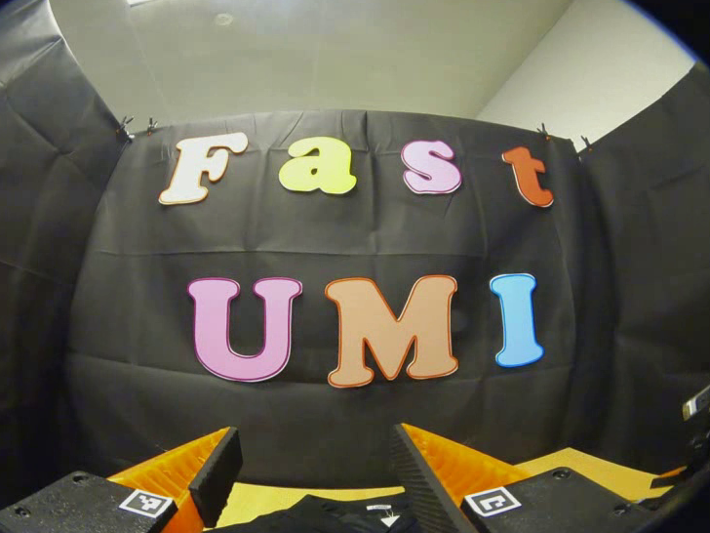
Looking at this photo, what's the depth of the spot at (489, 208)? ~834 millimetres
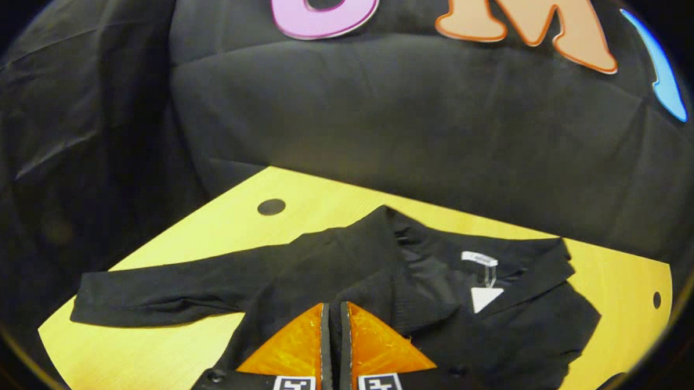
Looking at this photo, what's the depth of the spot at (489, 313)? ~222 millimetres
